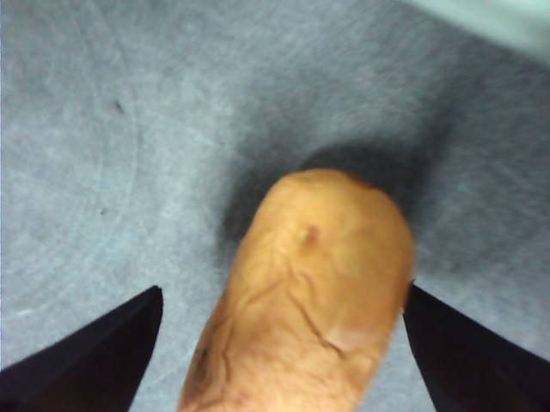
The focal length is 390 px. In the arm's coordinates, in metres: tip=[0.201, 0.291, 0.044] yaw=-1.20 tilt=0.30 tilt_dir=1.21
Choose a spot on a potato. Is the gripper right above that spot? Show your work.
Potato: at (295, 338)
Where the gripper would land: (285, 297)
Offset right in the picture ~ 0.008 m
Offset up in the picture ~ 0.002 m
Picture right, in the arm's axes = (cos(yaw), sin(yaw)) = (cos(-1.20), sin(-1.20)) = (0.362, -0.932)
Picture up, in the arm's axes = (-sin(yaw), cos(yaw)) = (0.932, 0.362)
Move = offset right * picture right + offset up * picture up = 0.008 * (0.362, -0.932) + 0.002 * (0.932, 0.362) = (0.005, -0.007) m
Goal = tip + move = (0.201, 0.291) + (0.005, -0.007) = (0.206, 0.284) m
Distance to move = sqrt(0.005**2 + (-0.007)**2) = 0.009 m
Lined up (within 0.02 m)? 0.009 < 0.02, so yes
